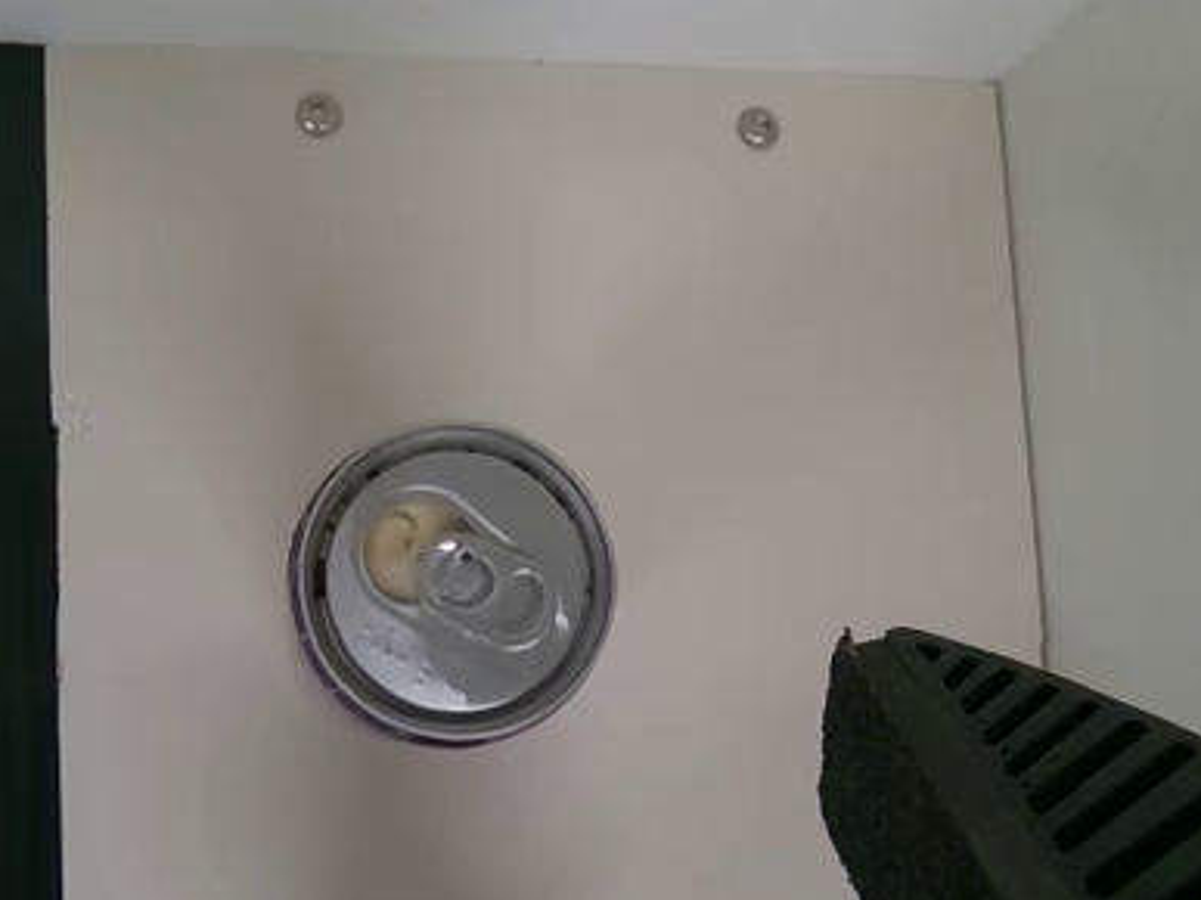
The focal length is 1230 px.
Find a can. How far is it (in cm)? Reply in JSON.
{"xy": [448, 569], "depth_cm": 20.8}
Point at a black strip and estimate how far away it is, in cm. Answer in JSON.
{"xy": [20, 439], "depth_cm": 34.4}
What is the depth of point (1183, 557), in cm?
32.8
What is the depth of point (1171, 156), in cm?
32.7
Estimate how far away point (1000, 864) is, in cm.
8.0
